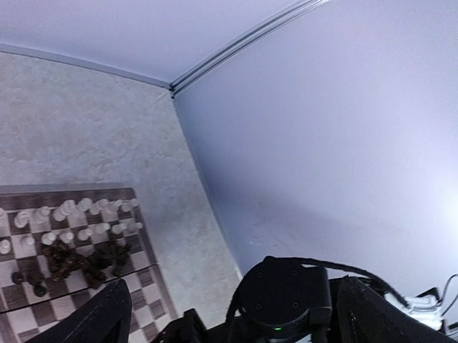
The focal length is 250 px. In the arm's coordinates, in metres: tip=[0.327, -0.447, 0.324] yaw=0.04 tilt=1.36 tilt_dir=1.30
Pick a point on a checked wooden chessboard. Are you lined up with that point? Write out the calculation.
Checked wooden chessboard: pixel (44, 311)
Spot straight below the gripper: (42, 308)
Error right in the image ~ 0.003 m
Error up in the image ~ -0.002 m
Image right, in the arm's axes = (cos(yaw), sin(yaw)) = (cos(0.04), sin(0.04)) = (0.999, 0.040)
Image up, in the arm's axes = (-sin(yaw), cos(yaw)) = (-0.040, 0.999)
Move = error right * image right + error up * image up = 0.003 * (0.999, 0.040) + (-0.002) * (-0.040, 0.999) = (0.003, -0.002) m
Goal = tip + move = (0.327, -0.447) + (0.003, -0.002) = (0.330, -0.449) m
Length of the move = sqrt(0.003**2 + (-0.002)**2) = 0.004 m
Lined up (within 0.02 m)? 0.004 < 0.02, so yes
